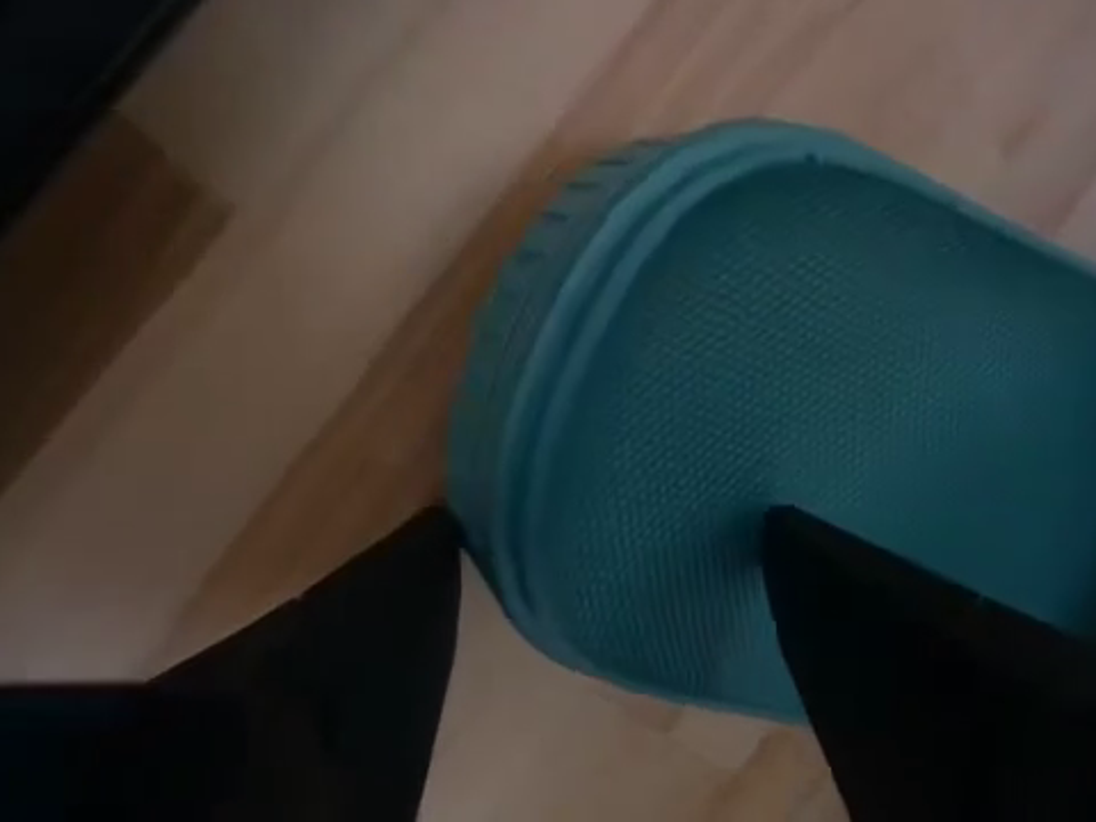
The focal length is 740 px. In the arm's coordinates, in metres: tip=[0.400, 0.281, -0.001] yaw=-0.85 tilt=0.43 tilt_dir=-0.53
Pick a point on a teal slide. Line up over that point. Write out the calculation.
Teal slide: pixel (779, 334)
Going straight down, the gripper lands at: (612, 546)
Gap right in the picture ≈ 0.019 m
Gap up in the picture ≈ 0.031 m
Picture right, in the arm's axes = (cos(yaw), sin(yaw)) = (cos(-0.85), sin(-0.85)) = (0.660, -0.751)
Picture up, in the arm's axes = (-sin(yaw), cos(yaw)) = (0.751, 0.660)
Move = gap right × picture right + gap up × picture up = 0.019 × (0.660, -0.751) + 0.031 × (0.751, 0.660) = (0.036, 0.006) m
New position = tip + move = (0.400, 0.281) + (0.036, 0.006) = (0.436, 0.287) m
Distance to move = √(0.036² + 0.006²) = 0.036 m
Lined up to begin with (within 0.02 m)? 0.036 ≥ 0.02, so no
